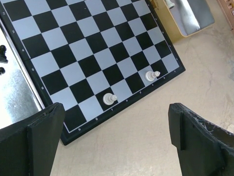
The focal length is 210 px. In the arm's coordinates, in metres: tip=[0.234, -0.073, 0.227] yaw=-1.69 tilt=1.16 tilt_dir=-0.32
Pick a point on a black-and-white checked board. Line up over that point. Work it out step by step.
Black-and-white checked board: pixel (81, 35)
Where the gripper would land: (68, 121)
Error right in the picture ≈ 0.007 m
Error up in the picture ≈ 0.144 m
Picture right, in the arm's axes = (cos(yaw), sin(yaw)) = (cos(-1.69), sin(-1.69)) = (-0.119, -0.993)
Picture up, in the arm's axes = (-sin(yaw), cos(yaw)) = (0.993, -0.119)
Move = error right × picture right + error up × picture up = 0.007 × (-0.119, -0.993) + 0.144 × (0.993, -0.119) = (0.142, -0.024) m
Goal = tip + move = (0.234, -0.073) + (0.142, -0.024) = (0.376, -0.097) m
Length of the move = √(0.142² + (-0.024)²) = 0.144 m
Lined up to begin with (within 0.02 m)? 0.144 ≥ 0.02, so no
